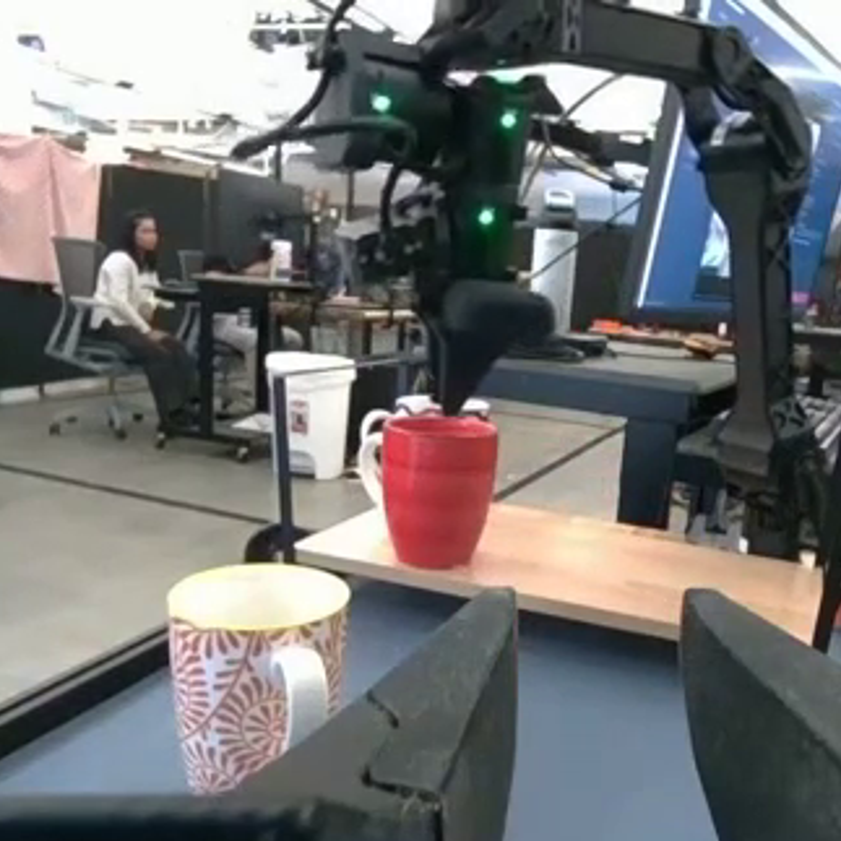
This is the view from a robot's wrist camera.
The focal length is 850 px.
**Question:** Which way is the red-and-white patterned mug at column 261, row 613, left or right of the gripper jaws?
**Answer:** Left, that's it.

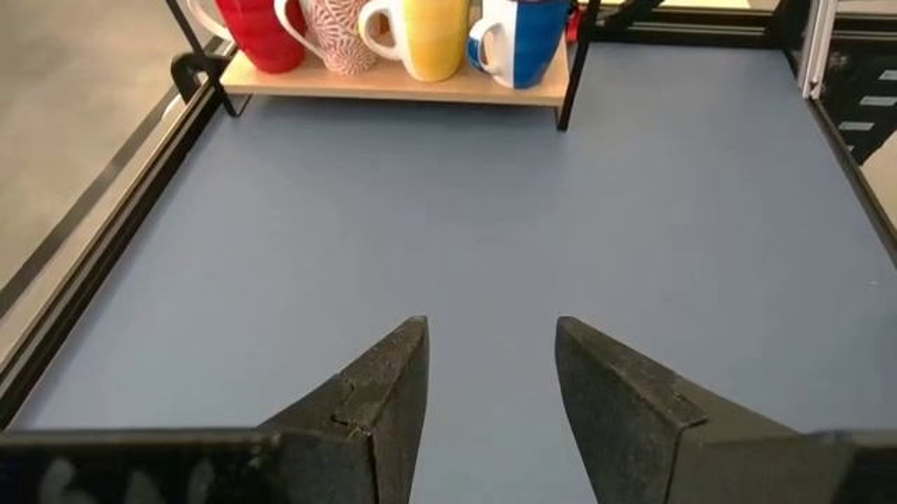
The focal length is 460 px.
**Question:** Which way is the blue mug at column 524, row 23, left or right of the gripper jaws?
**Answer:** Right, that's it.

